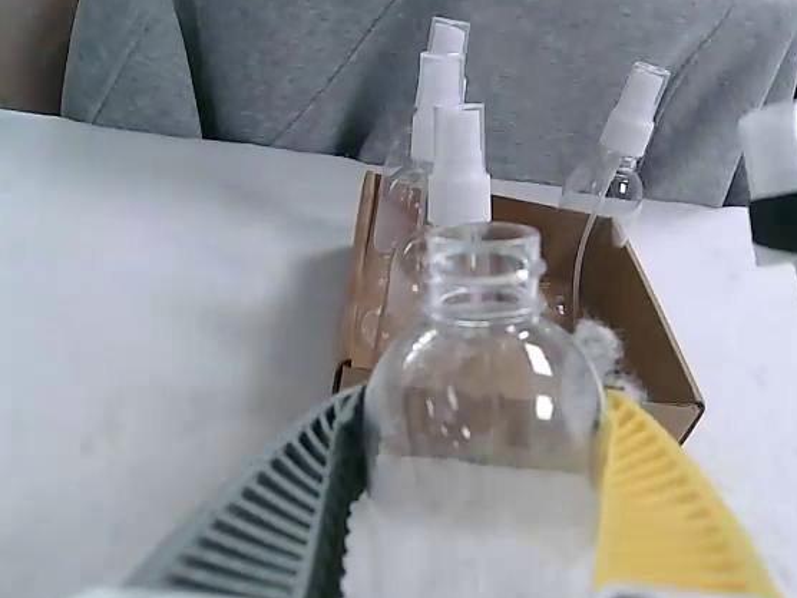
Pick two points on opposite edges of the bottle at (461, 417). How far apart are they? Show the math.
True span ≈ 4.2 cm
Endpoints: (366, 417), (601, 417)
Apparent span = 601 − 366 = 235 px
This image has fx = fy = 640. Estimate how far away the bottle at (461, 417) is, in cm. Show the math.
Depth = focal length × true span ÷ apparent span = 640 × 4.2 ÷ 235 = 11.4 cm
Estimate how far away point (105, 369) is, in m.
0.319
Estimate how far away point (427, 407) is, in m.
0.110
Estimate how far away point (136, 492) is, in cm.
27.0
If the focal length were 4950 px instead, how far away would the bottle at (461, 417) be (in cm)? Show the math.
Depth = focal length × true span ÷ apparent span = 4950 × 4.2 ÷ 235 = 88.5 cm
